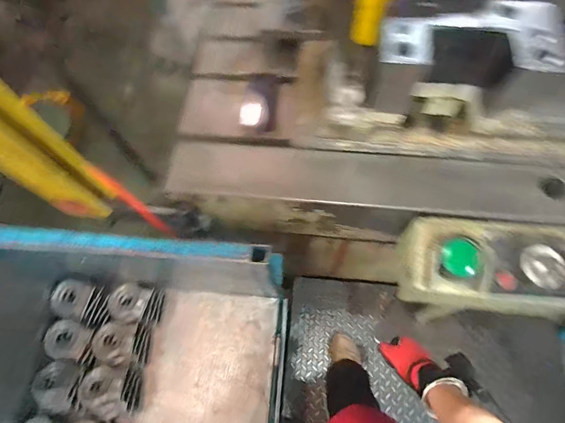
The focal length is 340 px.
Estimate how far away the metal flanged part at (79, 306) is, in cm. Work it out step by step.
Edges: (48, 303), (107, 303)
Real size ≈ 15.8 cm
Size in the image = 107 - 48 = 59 px
Distance from the camera = focal length · real size / size in the image = 340 · 15.8 / 59 = 91.1 cm
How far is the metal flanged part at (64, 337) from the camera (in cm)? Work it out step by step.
Edges: (43, 339), (89, 339)
Real size ≈ 12.2 cm
Size in the image = 89 - 43 = 46 px
Distance from the camera = focal length · real size / size in the image = 340 · 12.2 / 46 = 90.2 cm
